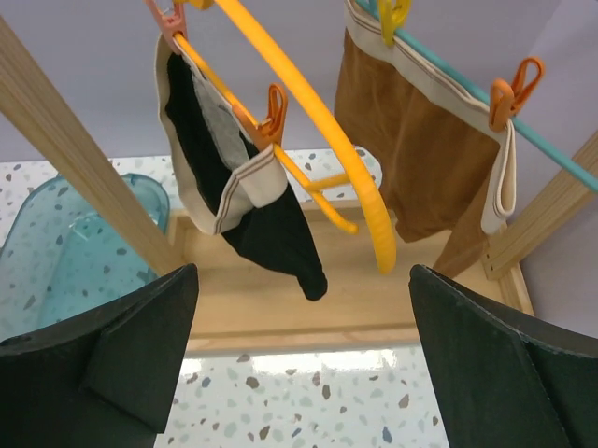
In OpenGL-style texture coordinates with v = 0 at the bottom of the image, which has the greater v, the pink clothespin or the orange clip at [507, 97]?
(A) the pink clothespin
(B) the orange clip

A

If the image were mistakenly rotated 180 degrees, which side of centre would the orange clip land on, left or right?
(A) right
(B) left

B

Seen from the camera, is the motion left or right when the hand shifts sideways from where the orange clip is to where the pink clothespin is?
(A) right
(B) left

B

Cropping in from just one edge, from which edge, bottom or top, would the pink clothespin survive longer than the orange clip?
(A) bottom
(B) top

A

